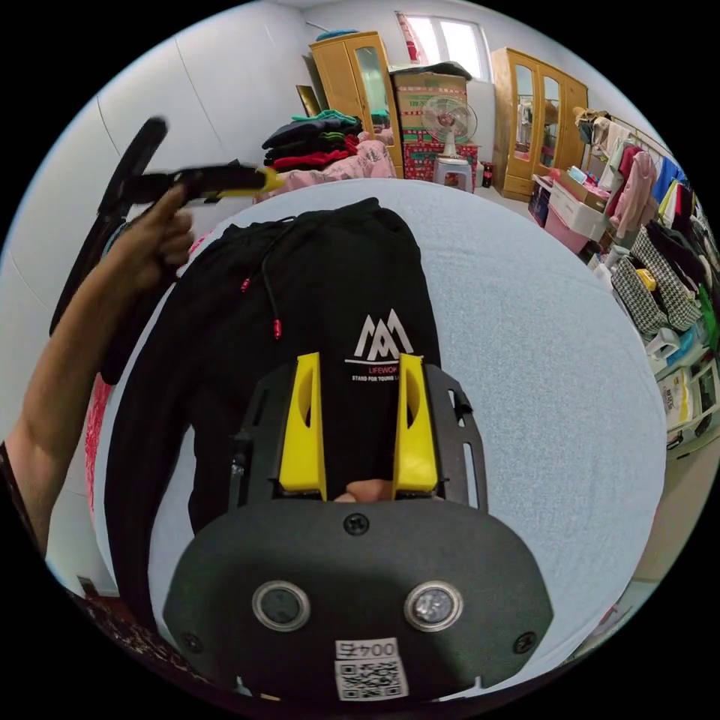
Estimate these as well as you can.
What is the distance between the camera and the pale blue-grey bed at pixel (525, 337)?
Around 12.7 cm.
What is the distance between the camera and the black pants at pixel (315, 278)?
Around 17.8 cm.
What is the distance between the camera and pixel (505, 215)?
Around 18.8 cm.
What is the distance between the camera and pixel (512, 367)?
Around 12.2 cm.
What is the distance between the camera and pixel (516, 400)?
Around 11.3 cm.
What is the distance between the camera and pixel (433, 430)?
Around 7.5 cm.
